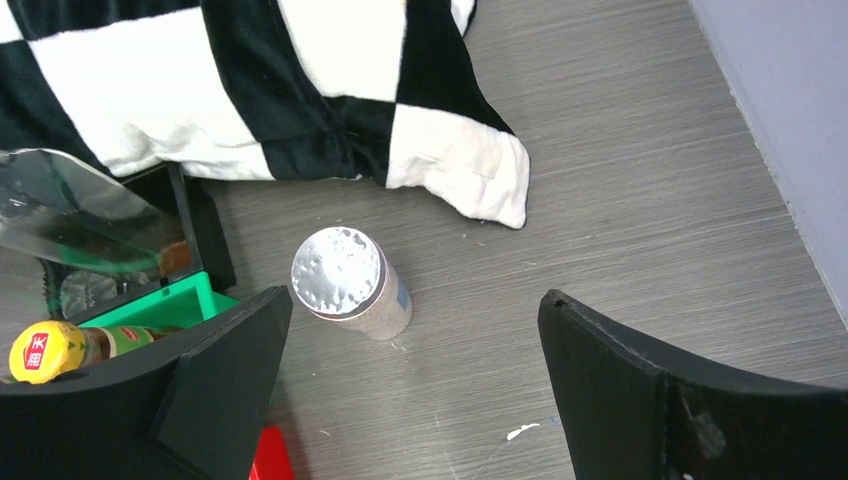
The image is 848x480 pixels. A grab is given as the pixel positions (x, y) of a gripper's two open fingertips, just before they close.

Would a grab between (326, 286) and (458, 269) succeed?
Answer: No

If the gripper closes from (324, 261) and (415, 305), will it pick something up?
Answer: No

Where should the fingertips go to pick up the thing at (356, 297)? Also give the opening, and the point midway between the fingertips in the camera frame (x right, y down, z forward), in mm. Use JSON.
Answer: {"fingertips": [[309, 328], [389, 238]], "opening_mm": 79, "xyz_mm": [-46, 25, 290]}

